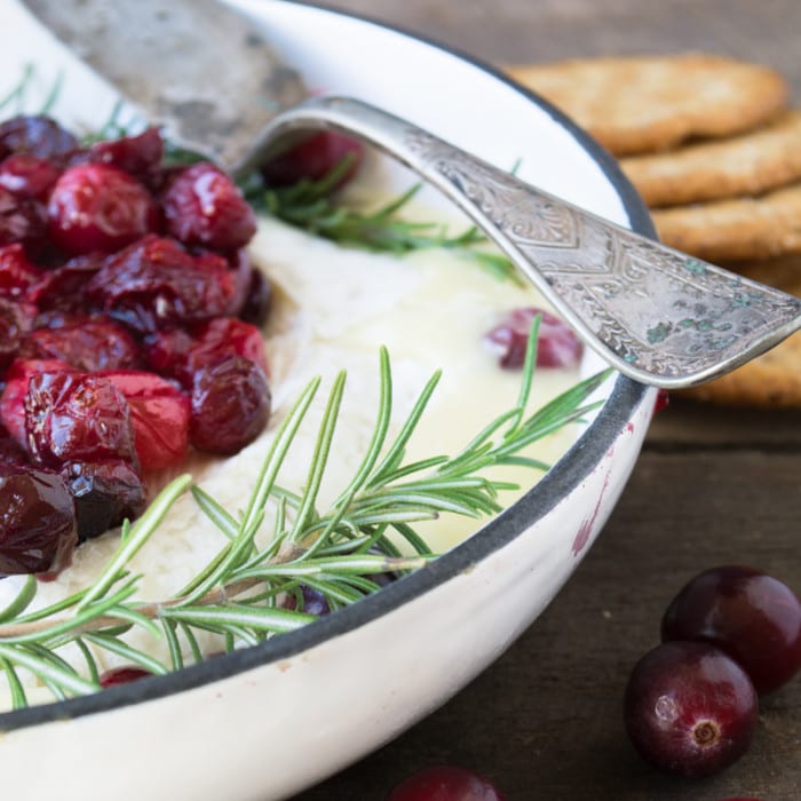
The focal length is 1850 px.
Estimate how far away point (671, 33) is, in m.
0.390
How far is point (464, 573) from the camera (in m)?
0.178
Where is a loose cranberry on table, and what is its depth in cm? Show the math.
Pixel: (690, 708)
Edge pixels: (649, 651), (730, 763)
Size in pixels = sqrt((730 - 649)^2 + (763 - 651)^2) = 138 px
True size ≈ 1.5 cm
Distance = focal length * true size / size in pixels = 1850 * 1.5 / 138 = 20.1 cm
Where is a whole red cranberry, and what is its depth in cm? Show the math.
Pixel: (161, 285)
Edge pixels: (86, 286), (234, 285)
Size in pixels = sqrt((234 - 86)^2 + (286 - 285)^2) = 148 px
True size ≈ 1.8 cm
Distance = focal length * true size / size in pixels = 1850 * 1.8 / 148 = 22.5 cm
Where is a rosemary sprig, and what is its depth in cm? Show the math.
Pixel: (371, 223)
Edge pixels: (240, 184), (517, 271)
Size in pixels = sqrt((517 - 240)^2 + (271 - 184)^2) = 290 px
True size ≈ 4.1 cm
Distance = focal length * true size / size in pixels = 1850 * 4.1 / 290 = 26.2 cm
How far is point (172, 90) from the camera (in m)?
0.278
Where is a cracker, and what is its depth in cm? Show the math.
Pixel: (658, 96)
Edge pixels: (509, 73), (786, 101)
Size in pixels = sqrt((786 - 509)^2 + (101 - 73)^2) = 278 px
True size ≈ 4.8 cm
Distance = focal length * true size / size in pixels = 1850 * 4.8 / 278 = 31.9 cm
